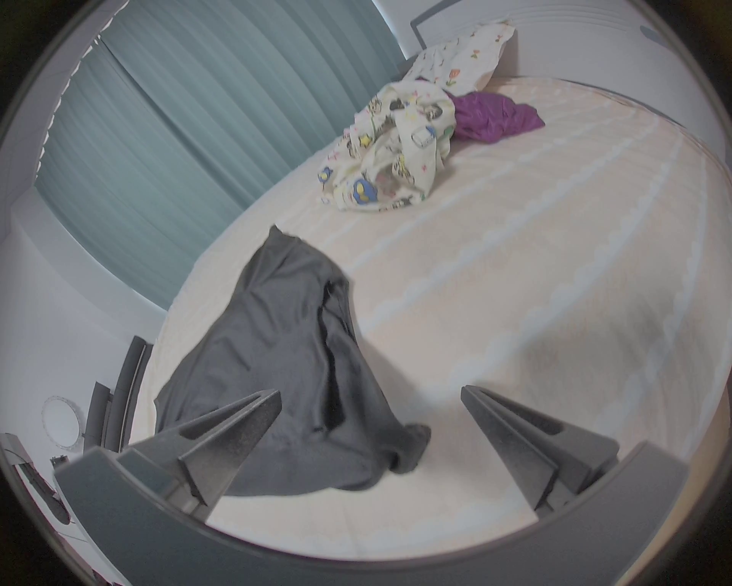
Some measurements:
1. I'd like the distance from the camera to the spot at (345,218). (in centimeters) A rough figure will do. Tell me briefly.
Estimated at 29 centimeters.
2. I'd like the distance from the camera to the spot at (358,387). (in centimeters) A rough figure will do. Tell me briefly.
Estimated at 13 centimeters.
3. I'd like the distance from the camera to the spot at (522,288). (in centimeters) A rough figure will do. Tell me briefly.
Estimated at 12 centimeters.
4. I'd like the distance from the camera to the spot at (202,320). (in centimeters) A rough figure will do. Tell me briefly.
Estimated at 40 centimeters.
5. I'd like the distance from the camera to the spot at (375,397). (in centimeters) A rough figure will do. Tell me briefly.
Estimated at 12 centimeters.
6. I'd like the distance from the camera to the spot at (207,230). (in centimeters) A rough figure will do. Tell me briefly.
Estimated at 136 centimeters.
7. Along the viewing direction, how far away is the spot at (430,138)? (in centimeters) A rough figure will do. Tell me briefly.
18 centimeters, roughly.
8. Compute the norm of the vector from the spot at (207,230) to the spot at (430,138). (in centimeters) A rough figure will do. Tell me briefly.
Best guess: 187 centimeters.
